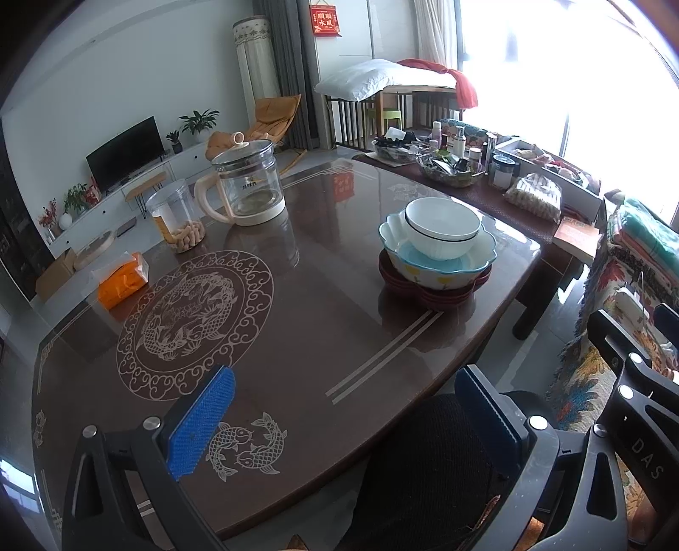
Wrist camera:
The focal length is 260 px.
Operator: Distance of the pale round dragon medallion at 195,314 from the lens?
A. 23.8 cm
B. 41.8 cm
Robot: B
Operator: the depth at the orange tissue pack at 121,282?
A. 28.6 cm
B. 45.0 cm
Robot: B
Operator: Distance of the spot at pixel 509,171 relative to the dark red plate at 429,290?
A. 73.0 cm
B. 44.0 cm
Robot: A
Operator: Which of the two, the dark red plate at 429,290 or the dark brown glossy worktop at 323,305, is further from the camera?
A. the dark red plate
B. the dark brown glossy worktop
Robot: B
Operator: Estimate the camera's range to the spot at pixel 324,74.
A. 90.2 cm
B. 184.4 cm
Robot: B
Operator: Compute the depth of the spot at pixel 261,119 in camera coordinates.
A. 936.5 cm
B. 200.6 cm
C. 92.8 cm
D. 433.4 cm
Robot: B
